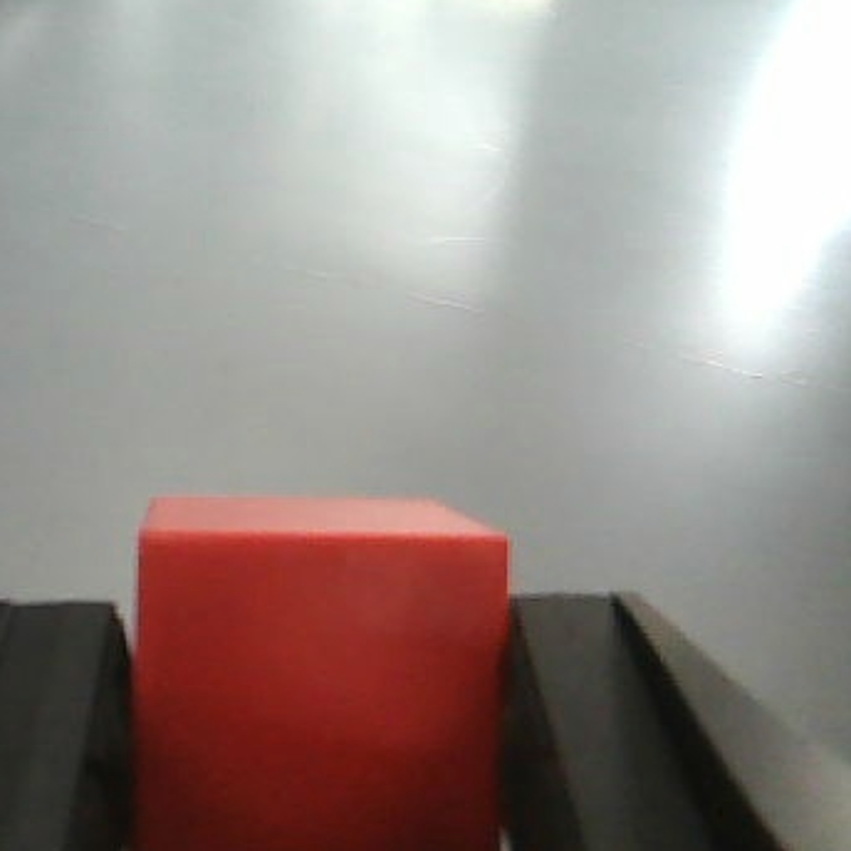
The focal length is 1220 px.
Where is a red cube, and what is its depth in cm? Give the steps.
Pixel: (320, 637)
Opposite edges: (133, 703), (499, 710)
Apparent span = sqrt((499 - 133)**2 + (710 - 703)**2) = 366 px
True span ~ 3.2 cm
Depth = focal length * true span / apparent span = 1220 * 3.2 / 366 = 10.7 cm
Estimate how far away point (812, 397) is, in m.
1.90
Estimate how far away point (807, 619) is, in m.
1.51
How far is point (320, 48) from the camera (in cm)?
289.1
